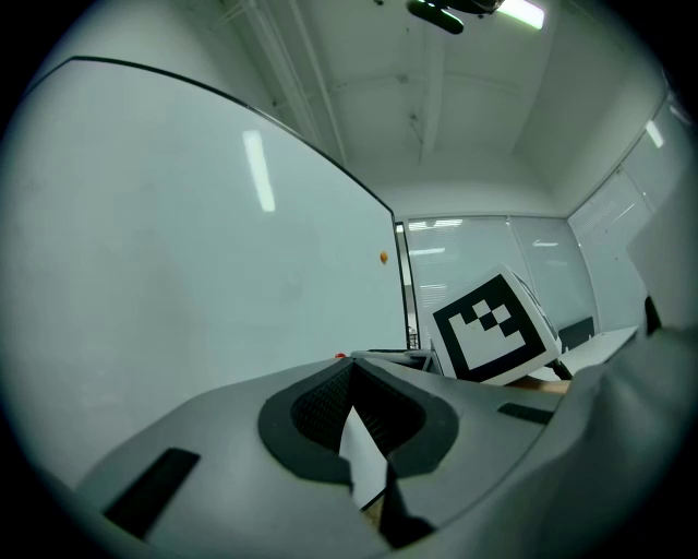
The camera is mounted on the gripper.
Prompt: How far does the spot at pixel (359, 260) lie from the point of view of this shot?
Response: 38.0 cm

Prompt: How much is the distance from the spot at pixel (465, 262) to the spot at pixel (359, 260)?
Response: 159.2 cm

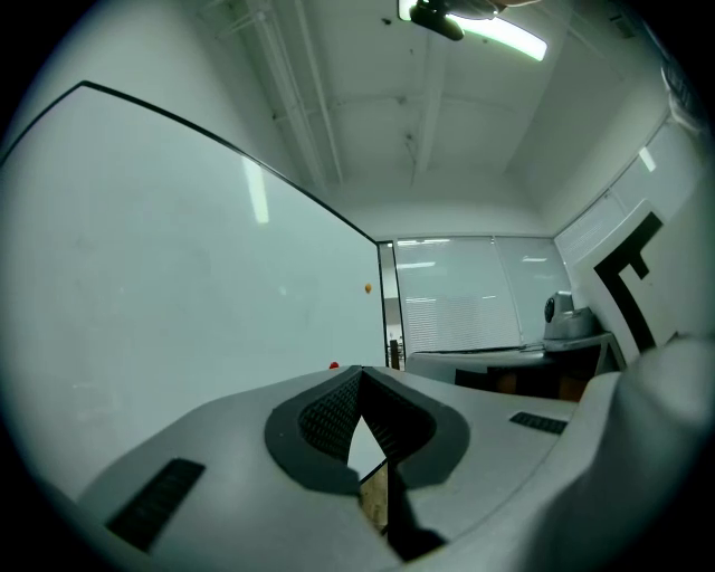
Prompt: How far does the spot at pixel (304, 187) lie from the point of view of this shot?
Response: 228.6 cm

Prompt: How much is the distance from the spot at pixel (304, 187) to the spot at pixel (499, 186)?
Response: 308.0 cm

